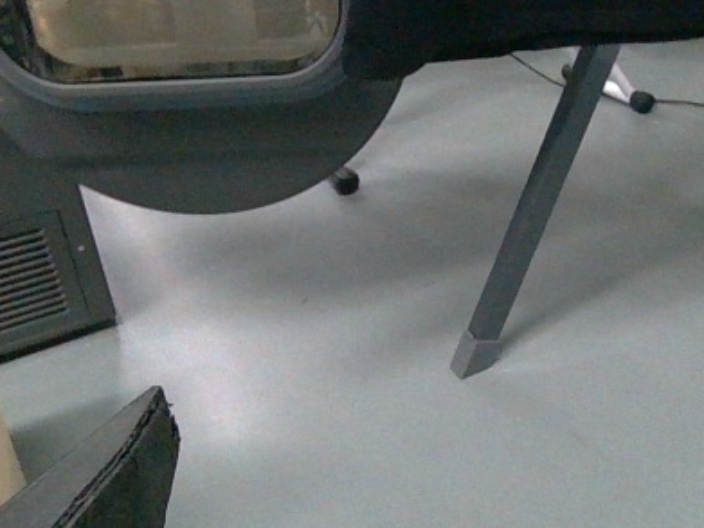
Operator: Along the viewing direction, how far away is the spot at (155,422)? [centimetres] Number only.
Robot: 9
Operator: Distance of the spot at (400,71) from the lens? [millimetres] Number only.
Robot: 604
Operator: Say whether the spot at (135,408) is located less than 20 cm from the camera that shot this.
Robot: yes
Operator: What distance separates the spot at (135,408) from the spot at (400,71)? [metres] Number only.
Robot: 0.54
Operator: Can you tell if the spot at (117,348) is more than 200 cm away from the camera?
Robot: no
